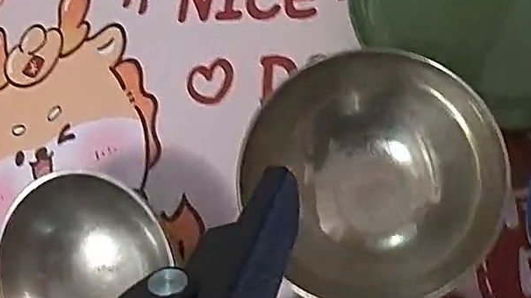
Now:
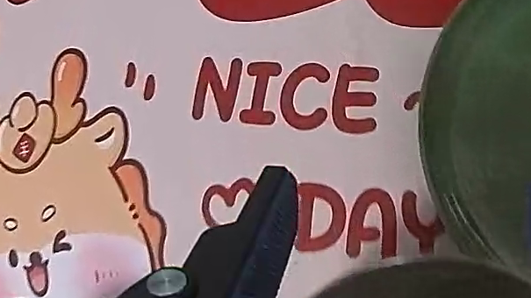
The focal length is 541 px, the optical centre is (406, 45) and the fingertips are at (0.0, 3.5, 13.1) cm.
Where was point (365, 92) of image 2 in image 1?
out of view
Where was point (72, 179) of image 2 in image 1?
[77, 82]
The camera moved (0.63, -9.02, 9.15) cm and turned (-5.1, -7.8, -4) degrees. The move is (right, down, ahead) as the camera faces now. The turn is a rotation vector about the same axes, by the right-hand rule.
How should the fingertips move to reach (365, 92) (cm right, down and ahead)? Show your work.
Same point in image 1: out of view, so can't triangulate
Depth by eye ≈ 25.1 cm
Right of the camera = (x - centre x) * depth / focal length = (365 - 406) * 25.1 / 541 = -1.9 cm
Down from the camera = (y - centre y) * depth / focal length = (92 - 45) * 25.1 / 541 = 2.2 cm
Offset = (right, down, depth) - fingertips = (-1.9, 2.2, 25.1) - (0.0, 3.5, 13.1) = (-1.9, -1.3, 12.0) cm
Between the fingers? no
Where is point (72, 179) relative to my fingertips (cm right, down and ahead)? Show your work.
Same point in image 1: (77, 82)
Lens distortion: too large to triangulate
Depth by eye ≈ 24.3 cm
Right of the camera ≈ -17.9 cm
Down from the camera ≈ 7.2 cm
Offset = (right, down, depth) - fingertips = (-17.9, 7.2, 24.3) - (0.0, 3.5, 13.1) = (-17.9, 3.7, 11.2) cm
Between the fingers? no
